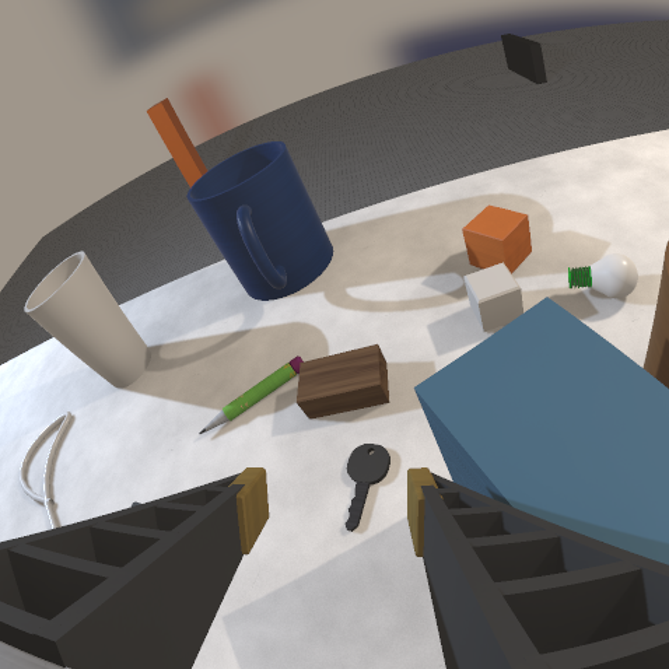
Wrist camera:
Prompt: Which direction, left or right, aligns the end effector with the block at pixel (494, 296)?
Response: Right

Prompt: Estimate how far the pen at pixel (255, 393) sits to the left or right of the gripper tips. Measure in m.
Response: Left 0.064 m

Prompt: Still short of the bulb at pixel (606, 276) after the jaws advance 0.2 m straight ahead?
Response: No

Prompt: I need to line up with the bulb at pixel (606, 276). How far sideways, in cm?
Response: Right 14.9 cm

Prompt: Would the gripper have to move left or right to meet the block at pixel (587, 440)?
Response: Right

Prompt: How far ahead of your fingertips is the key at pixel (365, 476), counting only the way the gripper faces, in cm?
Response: 9.3 cm

